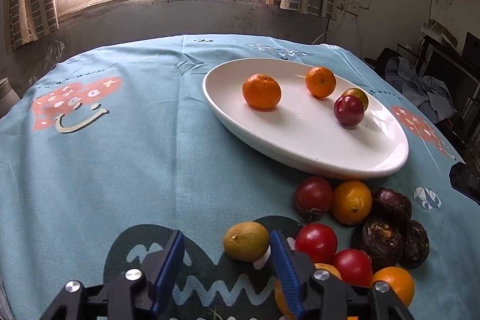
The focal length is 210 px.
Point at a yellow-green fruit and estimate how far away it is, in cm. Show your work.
Pixel: (246, 240)
Edges: (246, 222), (246, 262)
Span in the image = 262 - 222 = 40 px
True span ~ 2.4 cm
Distance from the camera = focal length * true span / span in the image = 210 * 2.4 / 40 = 12.6 cm
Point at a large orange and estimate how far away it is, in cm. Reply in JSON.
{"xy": [260, 89], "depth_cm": 21.4}
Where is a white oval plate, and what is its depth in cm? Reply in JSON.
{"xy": [303, 135], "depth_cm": 20.9}
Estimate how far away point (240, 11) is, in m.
0.777
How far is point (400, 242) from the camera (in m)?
0.114
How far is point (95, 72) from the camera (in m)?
0.301
